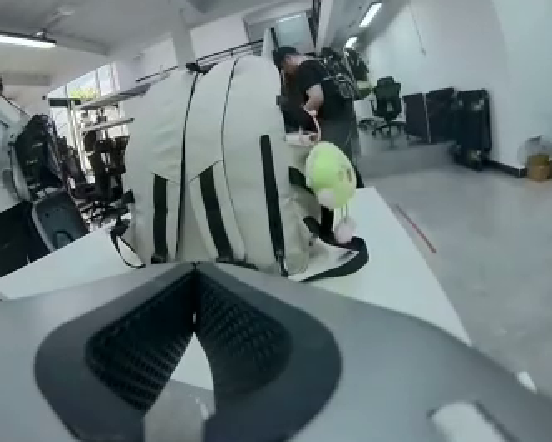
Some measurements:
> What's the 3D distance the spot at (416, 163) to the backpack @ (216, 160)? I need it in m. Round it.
3.7 metres
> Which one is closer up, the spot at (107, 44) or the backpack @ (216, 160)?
The backpack @ (216, 160)
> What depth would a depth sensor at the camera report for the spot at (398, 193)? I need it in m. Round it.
2.7 metres
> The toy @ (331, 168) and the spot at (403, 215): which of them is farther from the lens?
The spot at (403, 215)
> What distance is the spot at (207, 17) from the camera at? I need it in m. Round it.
2.6 metres
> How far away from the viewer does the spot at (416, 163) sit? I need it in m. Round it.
3.4 metres
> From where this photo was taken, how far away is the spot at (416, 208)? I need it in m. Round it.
2.3 metres
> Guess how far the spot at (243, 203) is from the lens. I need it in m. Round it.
0.4 metres
